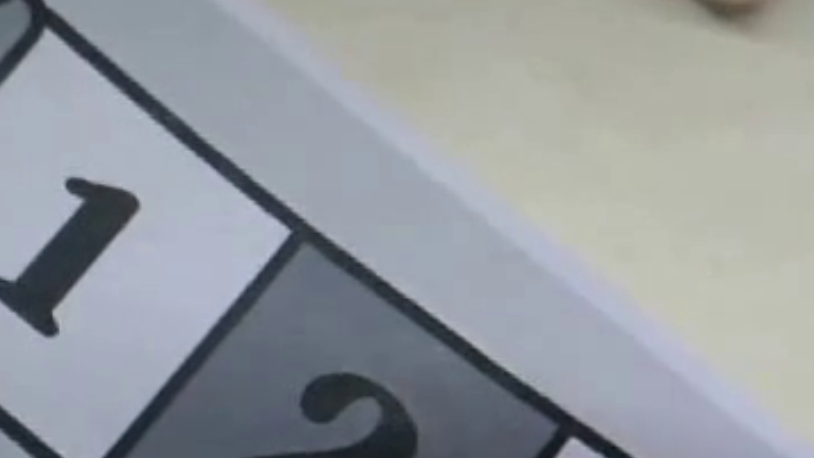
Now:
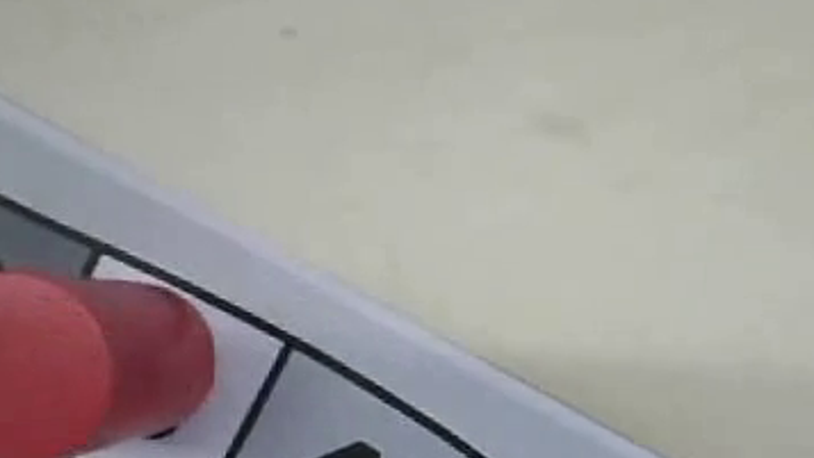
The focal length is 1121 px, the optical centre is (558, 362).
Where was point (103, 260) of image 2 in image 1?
[570, 447]
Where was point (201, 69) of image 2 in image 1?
[780, 183]
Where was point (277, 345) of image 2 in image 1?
out of view
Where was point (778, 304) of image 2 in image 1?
out of view
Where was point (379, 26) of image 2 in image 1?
out of view
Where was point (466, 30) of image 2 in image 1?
out of view
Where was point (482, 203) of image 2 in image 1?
out of view
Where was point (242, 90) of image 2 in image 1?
out of view
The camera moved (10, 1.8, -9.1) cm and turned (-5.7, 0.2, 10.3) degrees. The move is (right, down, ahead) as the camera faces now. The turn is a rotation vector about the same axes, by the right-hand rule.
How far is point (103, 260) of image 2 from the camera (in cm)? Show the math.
In image 1: (570, 447)
Lens distortion: small
With the camera's turn undone = (570, 447) rotated by (5.7, -0.2, -10.3) degrees = (571, 333)
Disparity in x = 571 - 103 = 468 px
Pixels from centre = 571 - 558 = 13 px
Depth = (focal length * move right - pixels from centre * move ahead) / disparity = (1121 * 10 - 13 * (-9.1)) / 468 = (11210 - (-118.3)) / 468 = 11328.3 / 468 = 24.2 cm
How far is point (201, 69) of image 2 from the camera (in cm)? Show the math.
In image 1: (780, 183)
Lens distortion: small
With the camera's turn undone = (780, 183) rotated by (5.7, -0.2, -10.3) degrees = (734, 29)
Disparity in x = 734 - 201 = 533 px
Pixels from centre = 734 - 558 = 176 px
Depth = (focal length * move right - pixels from centre * move ahead) / disparity = (1121 * 10 - 176 * (-9.1)) / 533 = (11210 - (-1601.6)) / 533 = 12811.6 / 533 = 24.0 cm
